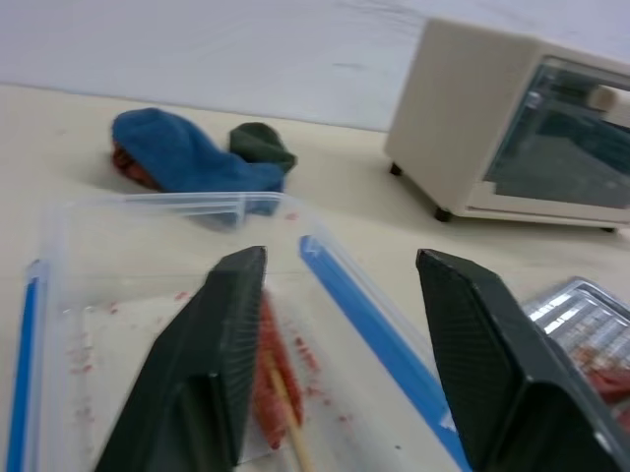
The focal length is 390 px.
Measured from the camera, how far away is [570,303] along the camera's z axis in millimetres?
340

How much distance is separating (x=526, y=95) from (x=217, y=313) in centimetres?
39.4

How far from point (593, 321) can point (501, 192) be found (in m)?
0.152

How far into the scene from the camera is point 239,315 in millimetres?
70

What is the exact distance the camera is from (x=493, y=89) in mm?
383

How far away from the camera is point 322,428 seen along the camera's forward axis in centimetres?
19.0

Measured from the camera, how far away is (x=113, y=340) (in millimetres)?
202

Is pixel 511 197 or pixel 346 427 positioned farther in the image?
pixel 511 197

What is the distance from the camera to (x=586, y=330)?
0.310 metres

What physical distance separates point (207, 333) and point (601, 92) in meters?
0.438

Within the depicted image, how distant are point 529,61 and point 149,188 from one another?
1.206ft

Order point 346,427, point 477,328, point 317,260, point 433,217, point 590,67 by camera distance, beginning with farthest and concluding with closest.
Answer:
point 433,217 → point 590,67 → point 317,260 → point 346,427 → point 477,328

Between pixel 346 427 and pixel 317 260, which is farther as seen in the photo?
pixel 317 260

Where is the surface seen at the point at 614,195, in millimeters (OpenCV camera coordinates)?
(360, -52, 450)

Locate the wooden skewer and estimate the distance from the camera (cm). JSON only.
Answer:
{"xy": [294, 431], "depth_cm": 18.2}

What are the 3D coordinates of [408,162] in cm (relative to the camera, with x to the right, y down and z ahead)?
(12.7, -10.0, 50.8)

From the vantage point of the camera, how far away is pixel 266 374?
202 millimetres

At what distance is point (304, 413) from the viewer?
0.195 m
